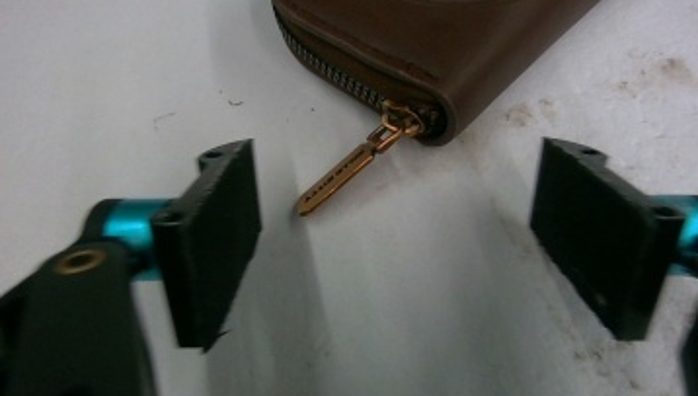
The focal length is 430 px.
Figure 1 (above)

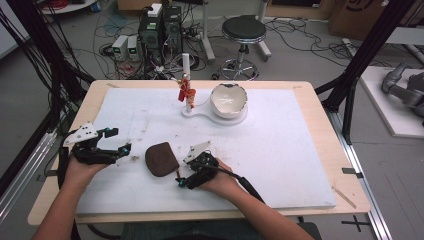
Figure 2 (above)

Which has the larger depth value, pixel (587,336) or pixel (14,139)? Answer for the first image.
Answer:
Pixel (14,139)
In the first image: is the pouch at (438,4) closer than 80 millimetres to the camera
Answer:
Nope
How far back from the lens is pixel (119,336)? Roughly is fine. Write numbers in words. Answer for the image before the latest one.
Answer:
Fifty-one millimetres
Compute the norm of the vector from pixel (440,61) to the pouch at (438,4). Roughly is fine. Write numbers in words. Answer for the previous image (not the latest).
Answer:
Seventeen millimetres
